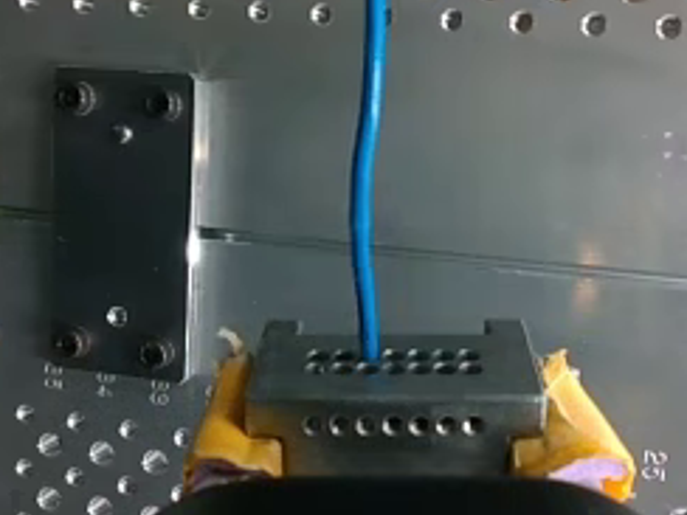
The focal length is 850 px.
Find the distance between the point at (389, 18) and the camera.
9.9in.
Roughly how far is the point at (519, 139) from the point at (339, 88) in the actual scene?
2.2in.
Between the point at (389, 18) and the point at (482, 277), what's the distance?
3.2in.
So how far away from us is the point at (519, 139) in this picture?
9.7in.
